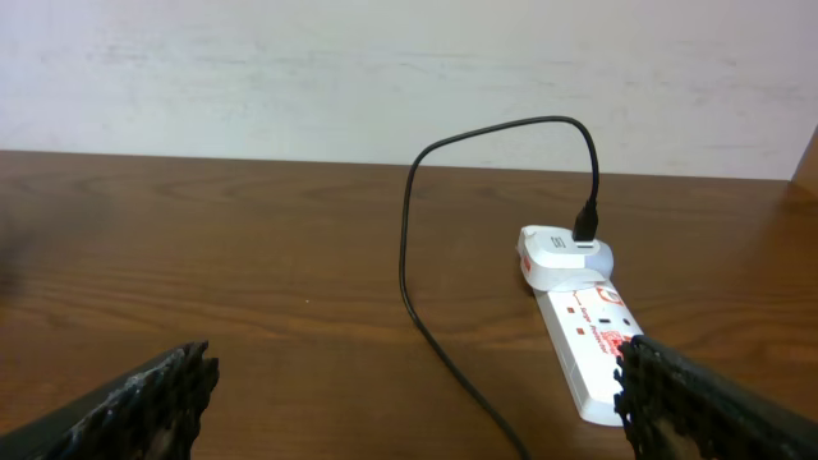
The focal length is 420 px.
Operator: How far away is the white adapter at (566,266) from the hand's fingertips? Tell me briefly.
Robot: The gap is 26.5 cm.
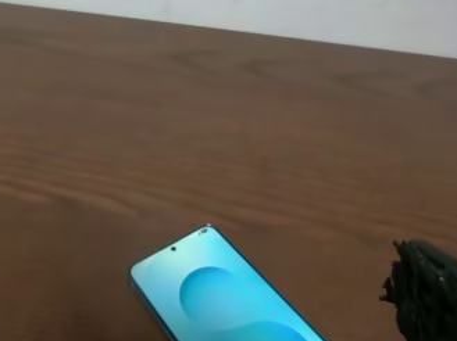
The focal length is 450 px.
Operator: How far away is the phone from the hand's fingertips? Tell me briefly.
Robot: The gap is 18.1 cm.
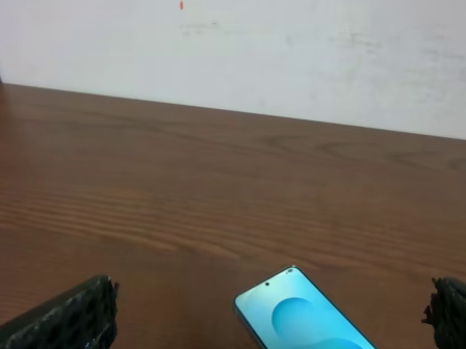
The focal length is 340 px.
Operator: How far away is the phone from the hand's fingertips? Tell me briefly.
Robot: The gap is 18.1 cm.
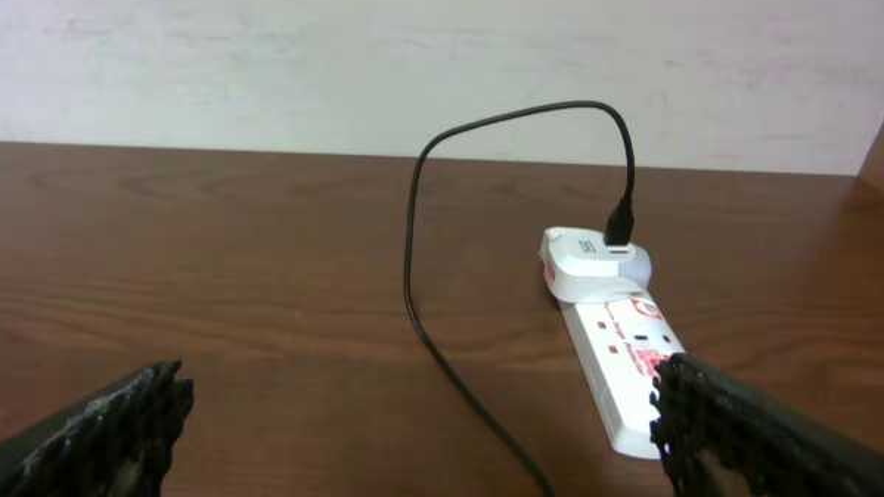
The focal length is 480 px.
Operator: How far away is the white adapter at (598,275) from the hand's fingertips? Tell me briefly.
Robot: The gap is 26.6 cm.
